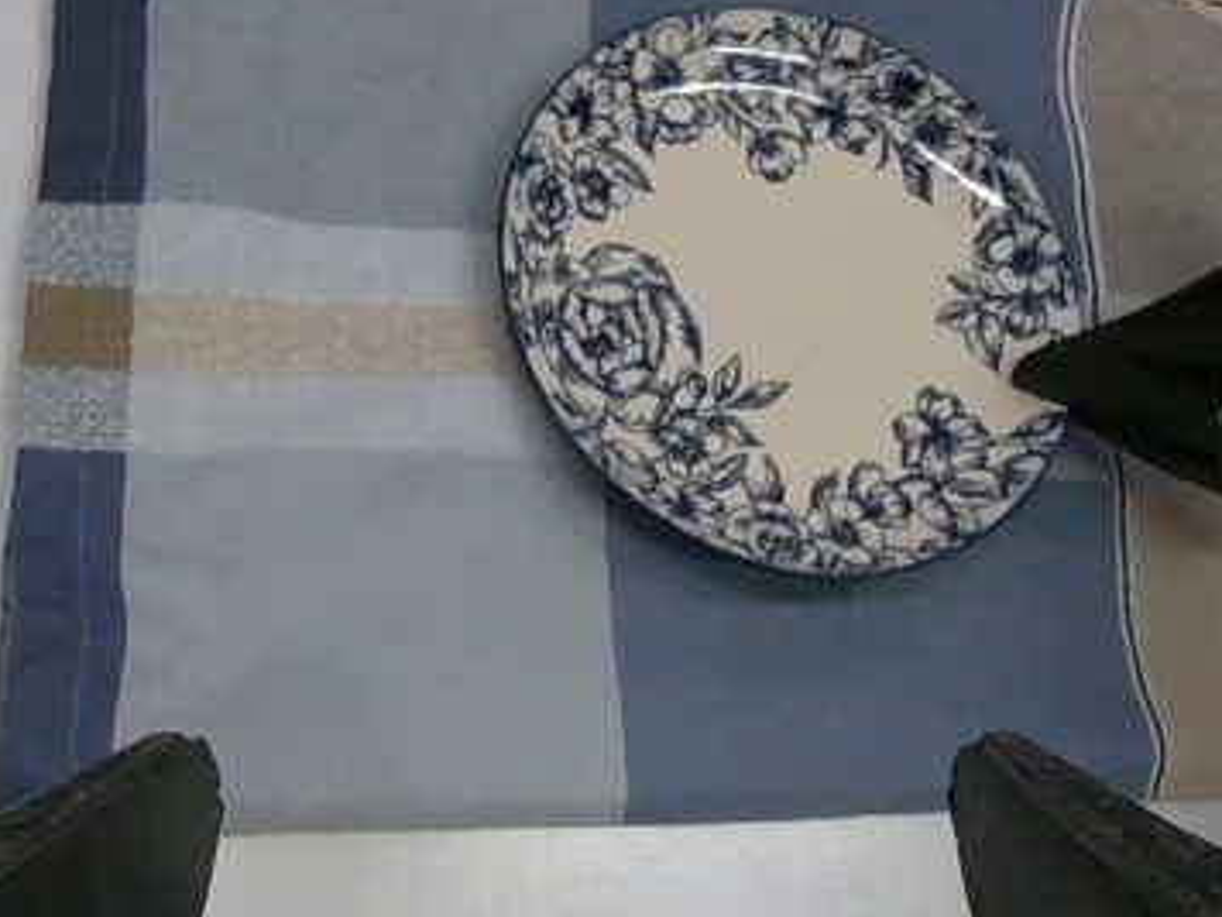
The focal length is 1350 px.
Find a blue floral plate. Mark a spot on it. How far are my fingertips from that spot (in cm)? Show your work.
Where the fingertips would meet: at (584, 756), depth ≈ 14.9 cm
Blue floral plate: at (784, 262), depth ≈ 48.3 cm
Forward = object depth - fingertip depth = 48.3 - 14.9 = 33.4 cm
Right of the fingertips ≈ 5.9 cm
Down from the fingertips ≈ -14.1 cm
Total distance = √(forward² + right² + down²) = √(33.4² + 5.9² + (-14.1)²) = 36.7 cm
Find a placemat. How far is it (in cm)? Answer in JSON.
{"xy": [310, 540], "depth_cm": 41.1}
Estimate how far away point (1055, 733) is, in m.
0.486
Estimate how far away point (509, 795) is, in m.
0.416
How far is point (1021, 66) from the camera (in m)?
0.542
